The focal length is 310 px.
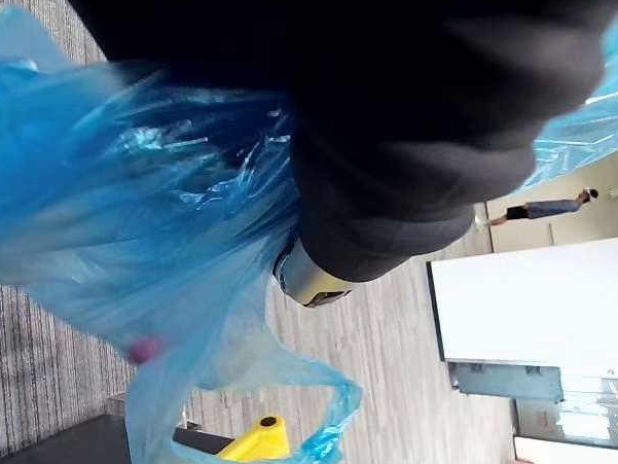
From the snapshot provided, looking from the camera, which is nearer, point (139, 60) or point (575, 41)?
point (575, 41)

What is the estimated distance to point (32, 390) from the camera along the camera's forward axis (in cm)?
54.6

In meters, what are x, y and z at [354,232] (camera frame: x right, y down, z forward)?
(0.012, 0.000, 0.080)

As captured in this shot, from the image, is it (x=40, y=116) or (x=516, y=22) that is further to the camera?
(x=40, y=116)

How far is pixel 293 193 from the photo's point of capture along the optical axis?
93 millimetres

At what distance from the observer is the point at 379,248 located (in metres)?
0.081

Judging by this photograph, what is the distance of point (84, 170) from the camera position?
95mm

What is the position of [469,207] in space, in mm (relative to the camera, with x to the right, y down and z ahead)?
(40, -6, 79)

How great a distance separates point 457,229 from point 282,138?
0.053 m

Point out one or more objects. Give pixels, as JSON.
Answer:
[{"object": "distant person", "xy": [544, 208]}]

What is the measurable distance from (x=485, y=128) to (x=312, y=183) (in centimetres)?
3.7

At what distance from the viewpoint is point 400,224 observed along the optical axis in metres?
0.077

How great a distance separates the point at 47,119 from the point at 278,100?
66 millimetres

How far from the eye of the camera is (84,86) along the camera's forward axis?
82 mm

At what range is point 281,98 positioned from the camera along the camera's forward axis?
0.268ft

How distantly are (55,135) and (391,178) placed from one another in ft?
0.314

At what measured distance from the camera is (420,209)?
0.234 ft

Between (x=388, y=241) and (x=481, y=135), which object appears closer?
(x=481, y=135)
